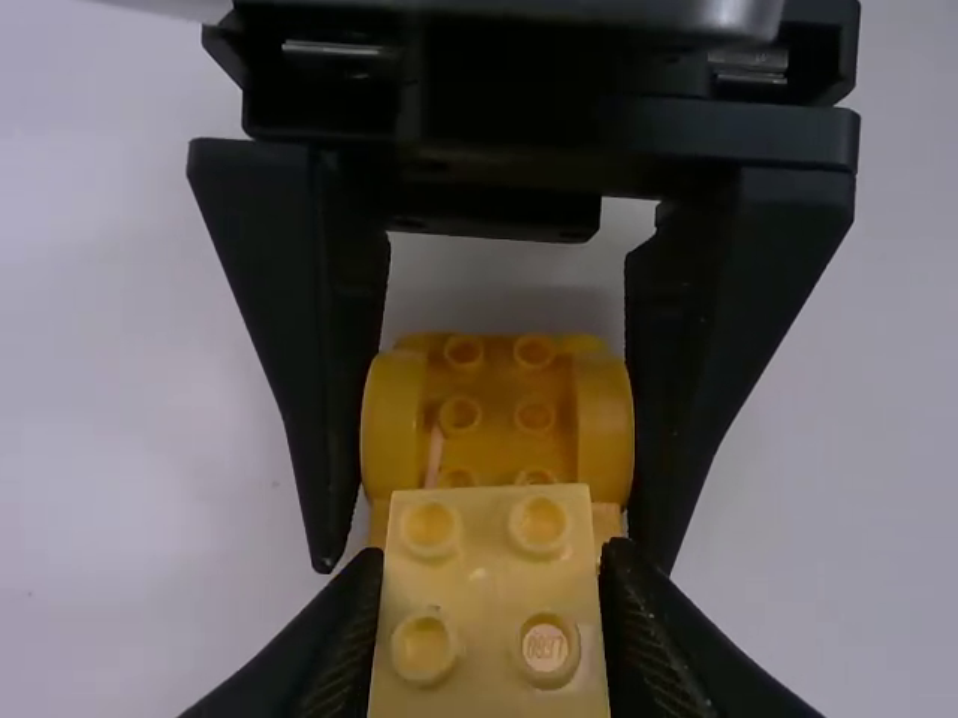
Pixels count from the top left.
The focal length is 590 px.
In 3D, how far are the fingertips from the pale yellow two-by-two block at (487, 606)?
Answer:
0.6 centimeters in a straight line.
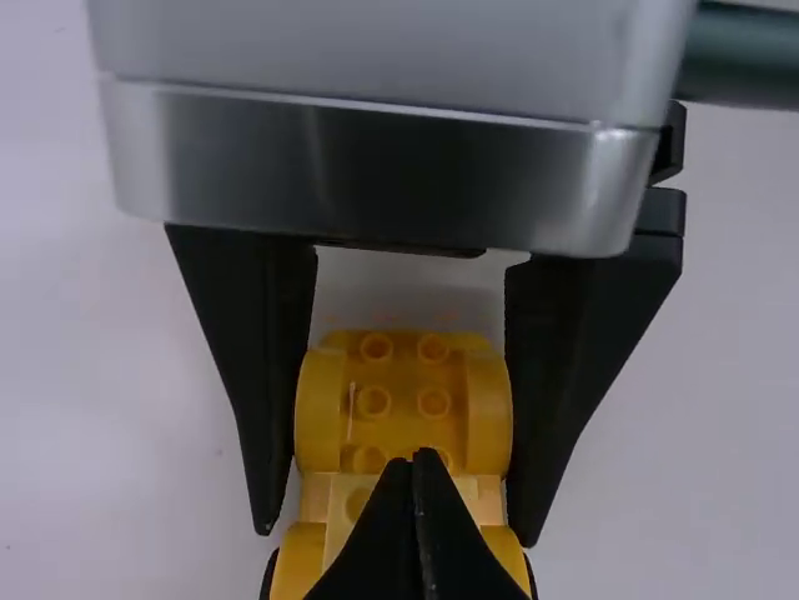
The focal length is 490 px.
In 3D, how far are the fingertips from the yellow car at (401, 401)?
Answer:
2.9 centimeters in a straight line.
